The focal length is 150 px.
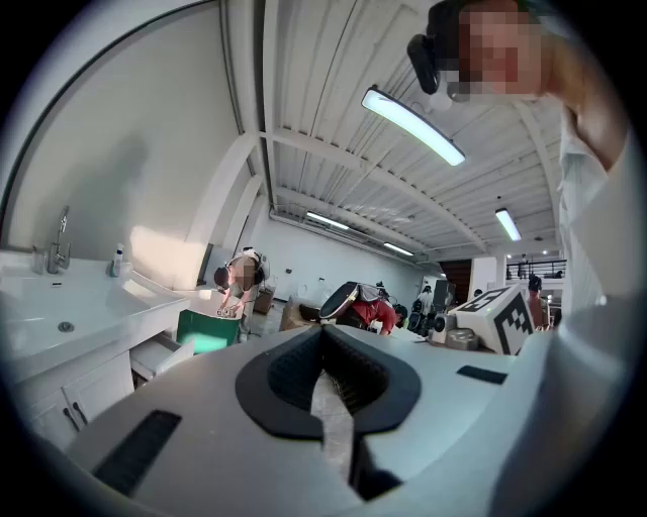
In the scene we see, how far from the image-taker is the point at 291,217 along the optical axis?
4.200 metres

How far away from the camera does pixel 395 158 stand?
165.0 centimetres

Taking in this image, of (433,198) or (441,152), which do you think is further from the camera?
(433,198)

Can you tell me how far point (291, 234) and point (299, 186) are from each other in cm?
155.5

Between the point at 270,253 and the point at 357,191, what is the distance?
279.4 centimetres

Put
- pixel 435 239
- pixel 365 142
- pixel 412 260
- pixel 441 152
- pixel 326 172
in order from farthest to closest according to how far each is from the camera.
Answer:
1. pixel 412 260
2. pixel 435 239
3. pixel 326 172
4. pixel 365 142
5. pixel 441 152

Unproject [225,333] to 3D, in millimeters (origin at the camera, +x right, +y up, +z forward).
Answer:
(-649, -542, 867)

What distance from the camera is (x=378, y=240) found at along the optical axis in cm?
400.6

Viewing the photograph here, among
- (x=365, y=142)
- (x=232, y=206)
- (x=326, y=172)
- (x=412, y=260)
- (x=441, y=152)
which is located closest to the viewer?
(x=441, y=152)

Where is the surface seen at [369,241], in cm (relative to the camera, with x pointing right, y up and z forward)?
(136.3, 34.9, 426.2)

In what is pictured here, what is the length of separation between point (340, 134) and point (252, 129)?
1.067 metres

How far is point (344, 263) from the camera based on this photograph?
4.347 metres

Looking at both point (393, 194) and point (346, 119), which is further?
point (393, 194)

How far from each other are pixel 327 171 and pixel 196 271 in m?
2.321

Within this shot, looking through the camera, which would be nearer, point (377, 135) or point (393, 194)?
point (377, 135)

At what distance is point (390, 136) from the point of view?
140.8cm

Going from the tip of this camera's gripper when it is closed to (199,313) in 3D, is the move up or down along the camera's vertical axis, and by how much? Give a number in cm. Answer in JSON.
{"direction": "down", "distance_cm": 29.4}

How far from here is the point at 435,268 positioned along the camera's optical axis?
4.365 m

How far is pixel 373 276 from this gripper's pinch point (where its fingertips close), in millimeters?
4631

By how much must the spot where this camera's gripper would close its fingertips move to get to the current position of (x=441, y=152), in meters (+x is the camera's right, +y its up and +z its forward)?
(1.121, 1.012, 0.958)

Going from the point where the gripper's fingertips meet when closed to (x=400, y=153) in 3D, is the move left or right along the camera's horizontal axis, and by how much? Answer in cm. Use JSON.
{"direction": "right", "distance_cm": 96.2}

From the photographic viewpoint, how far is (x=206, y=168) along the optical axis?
3.854 ft

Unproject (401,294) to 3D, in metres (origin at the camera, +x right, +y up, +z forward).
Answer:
(2.577, -1.308, 4.520)

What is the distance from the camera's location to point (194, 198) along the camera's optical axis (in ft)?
3.851

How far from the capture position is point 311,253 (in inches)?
167.52

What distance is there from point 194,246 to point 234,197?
1.102 meters

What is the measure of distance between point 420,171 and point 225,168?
7.884 feet
